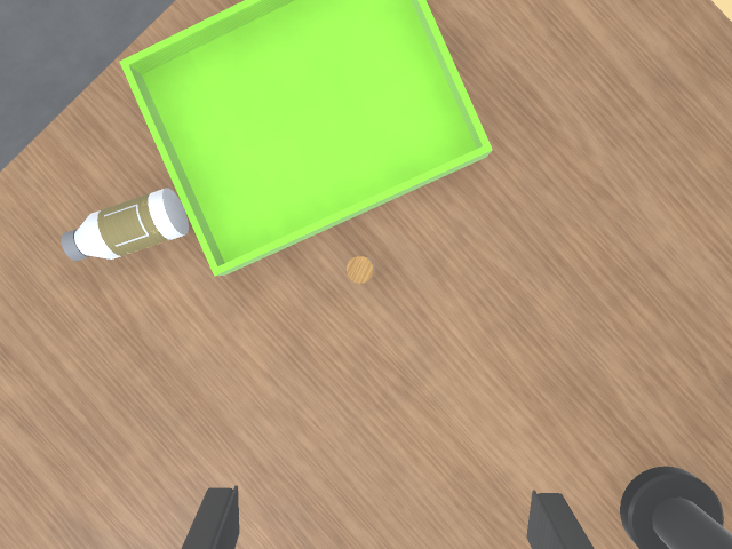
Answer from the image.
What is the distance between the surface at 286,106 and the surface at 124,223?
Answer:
About 195 mm
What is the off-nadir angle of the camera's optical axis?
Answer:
About 4°
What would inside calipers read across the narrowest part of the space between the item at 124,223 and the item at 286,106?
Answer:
About 9 mm
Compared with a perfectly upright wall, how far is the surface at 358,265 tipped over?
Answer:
About 90°
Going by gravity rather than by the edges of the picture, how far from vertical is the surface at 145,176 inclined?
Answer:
About 90°
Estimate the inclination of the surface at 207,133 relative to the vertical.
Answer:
About 90°
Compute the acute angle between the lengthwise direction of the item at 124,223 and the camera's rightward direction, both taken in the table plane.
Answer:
About 18°
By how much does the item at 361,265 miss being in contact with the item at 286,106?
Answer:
About 40 mm
